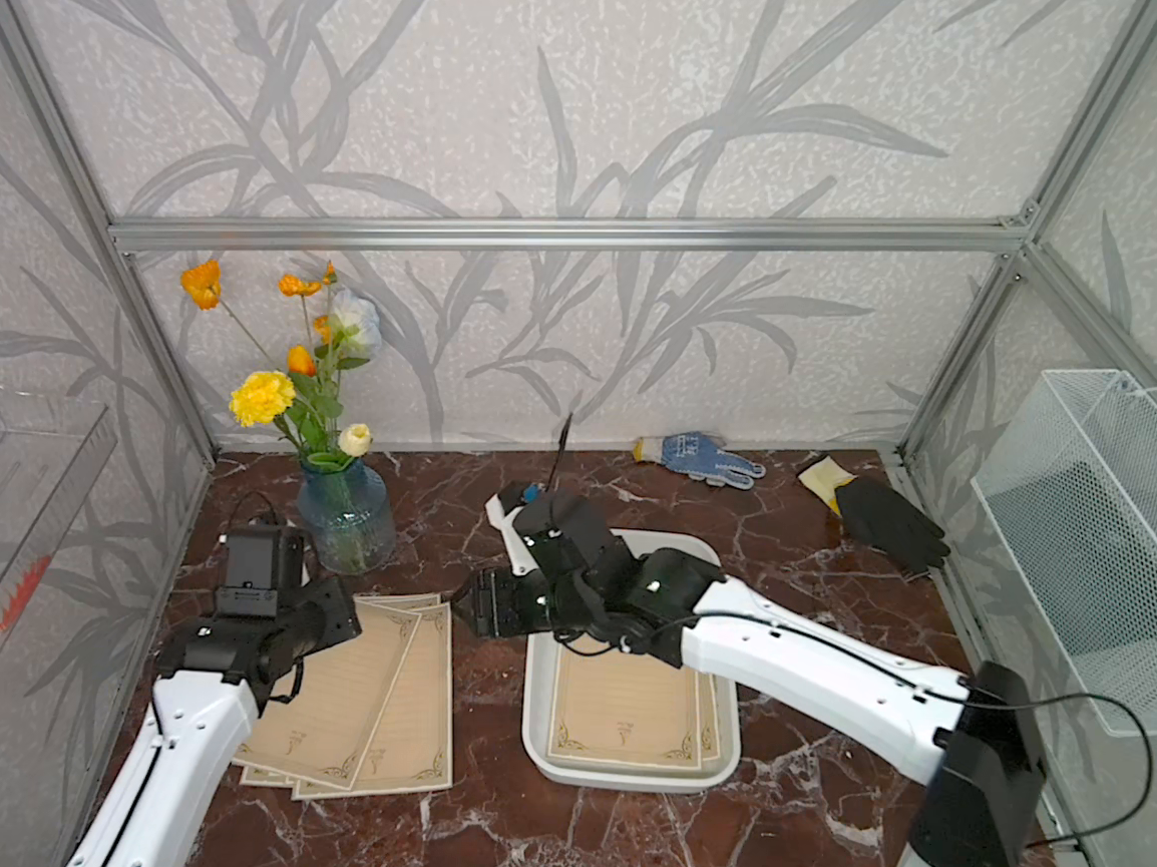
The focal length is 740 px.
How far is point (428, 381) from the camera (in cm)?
117.4
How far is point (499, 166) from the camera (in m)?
0.92
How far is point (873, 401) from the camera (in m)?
1.21
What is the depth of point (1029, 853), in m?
0.83
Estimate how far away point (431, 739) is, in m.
0.91
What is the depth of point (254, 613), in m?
0.60
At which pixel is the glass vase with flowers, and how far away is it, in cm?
(349, 520), 100.0 cm
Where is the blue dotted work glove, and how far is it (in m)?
(687, 453), 1.203 m
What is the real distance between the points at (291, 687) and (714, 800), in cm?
50.7
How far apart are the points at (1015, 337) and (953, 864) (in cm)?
82.6
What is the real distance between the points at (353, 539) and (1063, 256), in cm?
99.8
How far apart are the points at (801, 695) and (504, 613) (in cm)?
27.4
